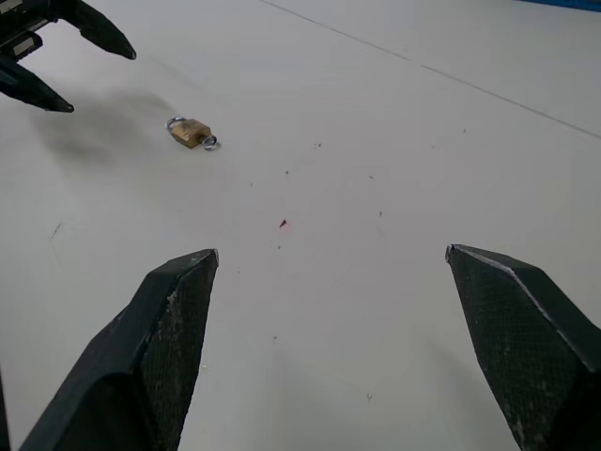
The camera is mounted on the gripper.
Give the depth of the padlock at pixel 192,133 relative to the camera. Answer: The padlock at pixel 192,133 sits about 28.7 cm away.
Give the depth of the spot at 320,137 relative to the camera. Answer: The spot at 320,137 sits about 28.4 cm away.
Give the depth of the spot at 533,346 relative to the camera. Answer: The spot at 533,346 sits about 6.6 cm away.
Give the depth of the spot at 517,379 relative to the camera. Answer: The spot at 517,379 sits about 7.0 cm away.
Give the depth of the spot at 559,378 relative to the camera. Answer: The spot at 559,378 sits about 6.0 cm away.
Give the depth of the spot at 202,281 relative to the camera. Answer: The spot at 202,281 sits about 8.9 cm away.
